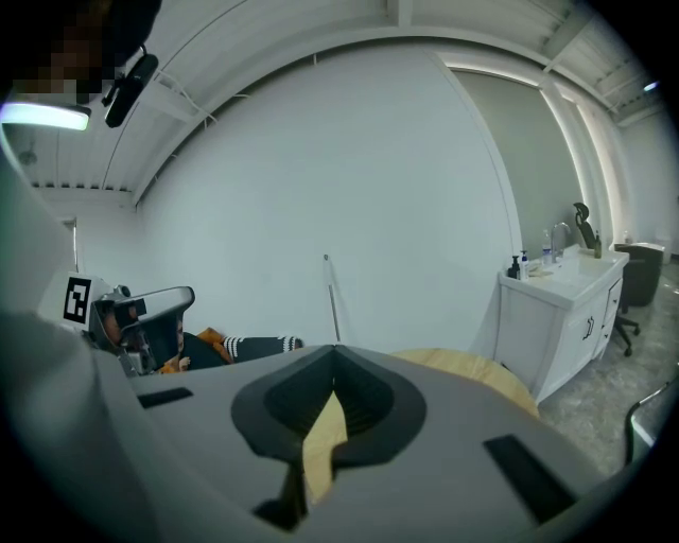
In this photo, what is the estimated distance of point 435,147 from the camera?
28.18 inches

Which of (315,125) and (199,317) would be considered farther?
(199,317)

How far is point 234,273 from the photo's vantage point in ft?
3.33

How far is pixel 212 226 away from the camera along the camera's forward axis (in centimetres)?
102.1

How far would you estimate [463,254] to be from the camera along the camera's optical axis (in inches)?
30.04

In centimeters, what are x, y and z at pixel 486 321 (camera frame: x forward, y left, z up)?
(76.6, -90.3, -32.7)

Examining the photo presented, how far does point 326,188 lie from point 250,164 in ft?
1.99

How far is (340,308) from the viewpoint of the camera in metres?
0.93

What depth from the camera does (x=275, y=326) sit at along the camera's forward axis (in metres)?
1.01

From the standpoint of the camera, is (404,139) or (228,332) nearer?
(404,139)

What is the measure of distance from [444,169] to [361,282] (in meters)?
0.81

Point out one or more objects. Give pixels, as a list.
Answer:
- table [466,369]

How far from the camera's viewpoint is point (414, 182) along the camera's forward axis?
2.536 feet

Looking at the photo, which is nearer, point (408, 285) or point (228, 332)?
point (408, 285)

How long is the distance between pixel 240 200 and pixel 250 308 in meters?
0.75

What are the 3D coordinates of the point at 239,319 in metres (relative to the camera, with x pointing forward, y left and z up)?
(1.058, 0.760, -0.379)

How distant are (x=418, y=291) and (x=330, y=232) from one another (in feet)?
1.94

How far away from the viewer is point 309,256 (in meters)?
0.92
